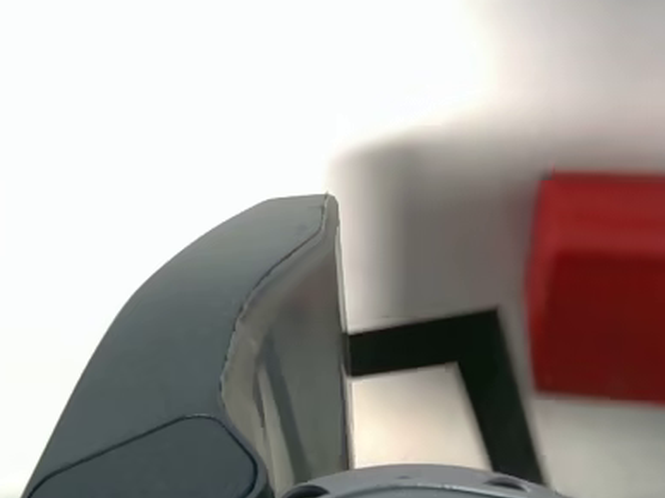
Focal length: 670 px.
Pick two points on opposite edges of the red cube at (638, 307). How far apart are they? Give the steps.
True size ≈ 5.3 cm
Edge pixels: (630, 398), (652, 176)
Size in pixels = √((652 - 630)² + (398 - 176)²) = 223 px
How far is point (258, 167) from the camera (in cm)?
18.5
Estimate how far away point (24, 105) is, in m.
0.190
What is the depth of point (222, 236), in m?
0.108
